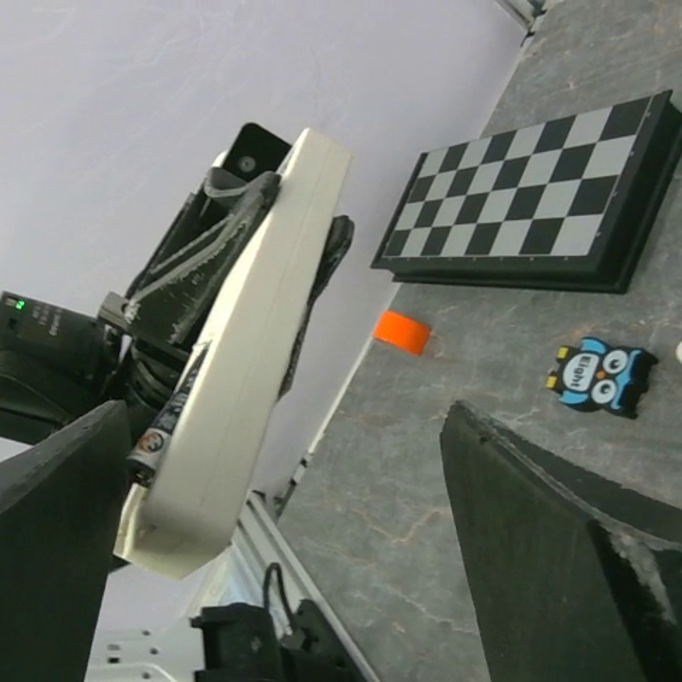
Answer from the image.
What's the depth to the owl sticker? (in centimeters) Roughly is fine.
Depth: 44 cm.
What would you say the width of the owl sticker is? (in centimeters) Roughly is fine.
It measures about 6 cm.
